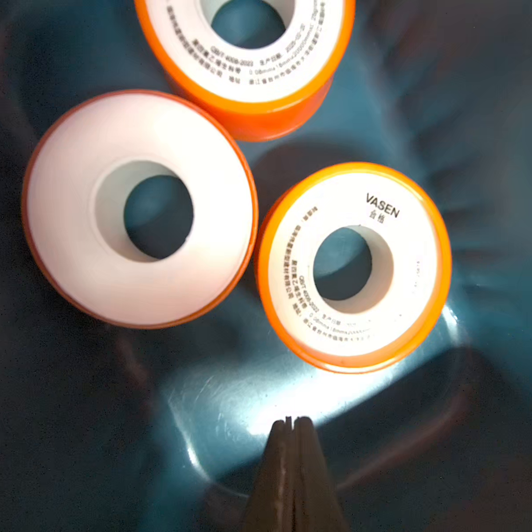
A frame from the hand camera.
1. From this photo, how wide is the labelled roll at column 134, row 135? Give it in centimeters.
7.0 cm
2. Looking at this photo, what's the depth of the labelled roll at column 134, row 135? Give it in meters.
0.092 m
